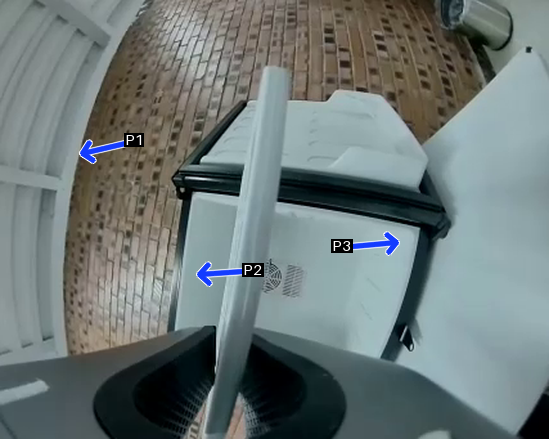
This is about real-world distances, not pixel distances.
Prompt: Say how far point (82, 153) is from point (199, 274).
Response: Just about 52.9 inches.

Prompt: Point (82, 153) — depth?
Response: 34.8 inches.

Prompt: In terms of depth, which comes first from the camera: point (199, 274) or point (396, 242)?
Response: point (396, 242)

